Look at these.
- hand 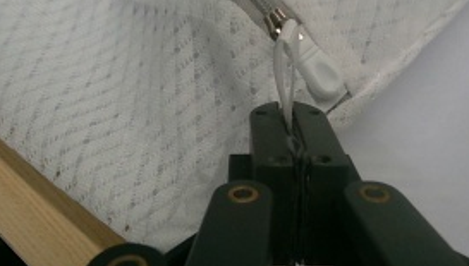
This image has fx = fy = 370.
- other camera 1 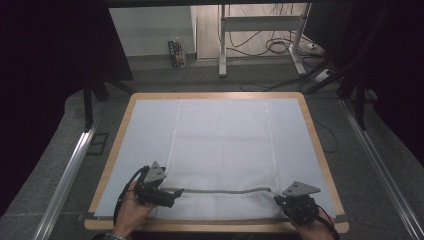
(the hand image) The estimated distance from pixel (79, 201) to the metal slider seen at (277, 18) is 3.8 in.
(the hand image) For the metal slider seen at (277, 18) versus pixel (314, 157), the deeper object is the metal slider seen at (277, 18).
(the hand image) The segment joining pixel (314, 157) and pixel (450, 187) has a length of 3.4 in.
